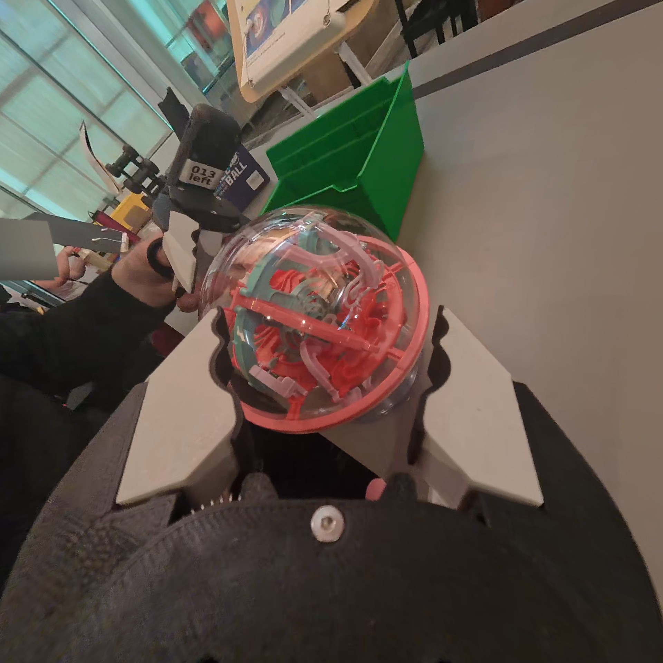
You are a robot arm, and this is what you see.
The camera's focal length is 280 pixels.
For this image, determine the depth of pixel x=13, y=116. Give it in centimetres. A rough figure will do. 351 centimetres
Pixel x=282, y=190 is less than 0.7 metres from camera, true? yep
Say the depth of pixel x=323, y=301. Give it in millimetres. 144 millimetres
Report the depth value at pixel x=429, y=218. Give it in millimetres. 333 millimetres
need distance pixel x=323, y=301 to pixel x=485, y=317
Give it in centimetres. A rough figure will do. 16 centimetres
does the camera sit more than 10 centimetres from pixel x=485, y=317 yep
